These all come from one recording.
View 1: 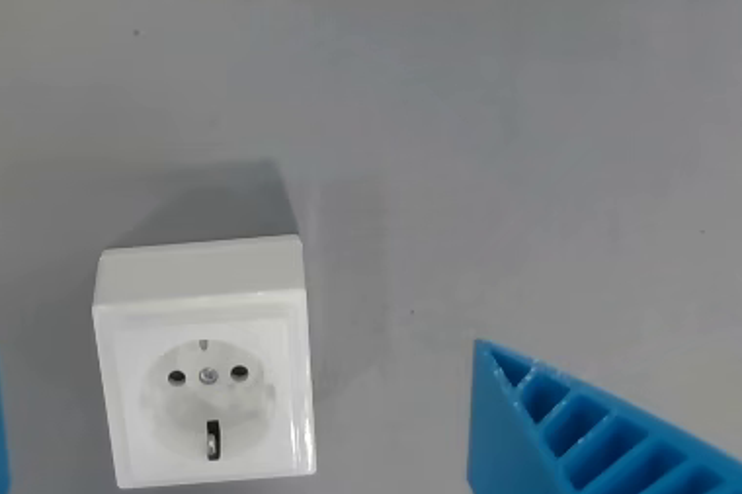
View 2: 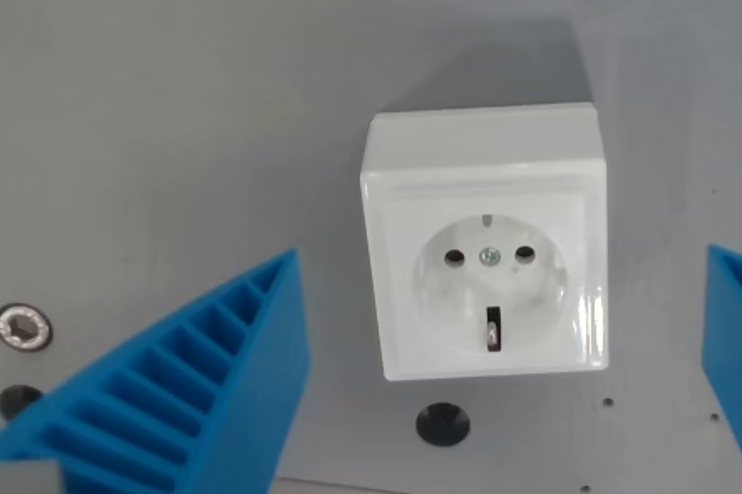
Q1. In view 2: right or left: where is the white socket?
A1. right

